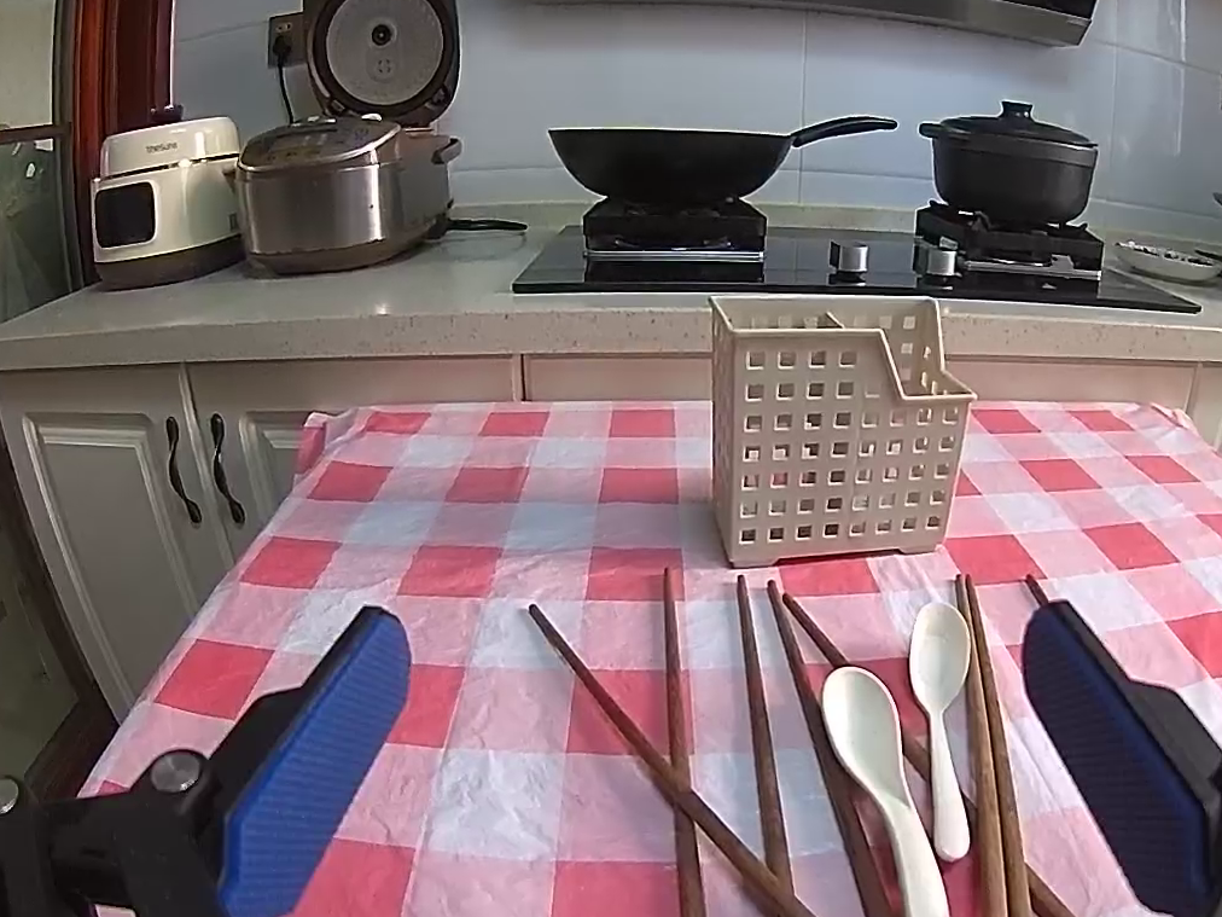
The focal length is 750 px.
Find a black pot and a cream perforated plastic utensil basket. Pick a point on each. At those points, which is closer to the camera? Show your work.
Black pot: pixel (1011, 168), depth ~ 85.2 cm
Cream perforated plastic utensil basket: pixel (837, 402), depth ~ 40.9 cm
Compare the depths: 40.9 < 85.2
Closer: cream perforated plastic utensil basket
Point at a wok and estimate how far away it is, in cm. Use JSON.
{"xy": [662, 168], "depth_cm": 82.2}
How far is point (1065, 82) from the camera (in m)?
1.171
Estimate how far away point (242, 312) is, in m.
0.657
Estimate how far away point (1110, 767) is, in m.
0.080
